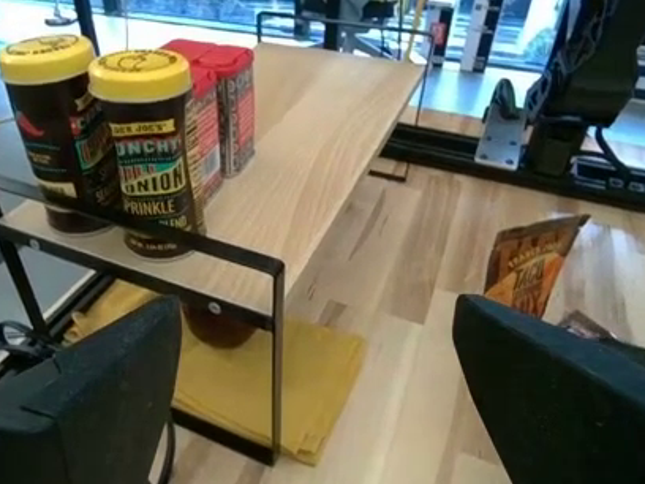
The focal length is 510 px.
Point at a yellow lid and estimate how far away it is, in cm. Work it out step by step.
Position in the image: (143, 75)
Endpoints: (91, 79), (189, 73)
Span in pixels = √((189 − 91)² + (79 − 73)²) = 98 px
Physical span ≈ 4.6 cm
Distance = focal length × physical span / span in pixels = 510 × 4.6 / 98 = 23.9 cm
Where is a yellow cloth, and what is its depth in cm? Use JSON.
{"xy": [223, 375], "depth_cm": 40.4}
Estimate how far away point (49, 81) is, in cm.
25.7
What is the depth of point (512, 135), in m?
0.684
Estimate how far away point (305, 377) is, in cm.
40.1
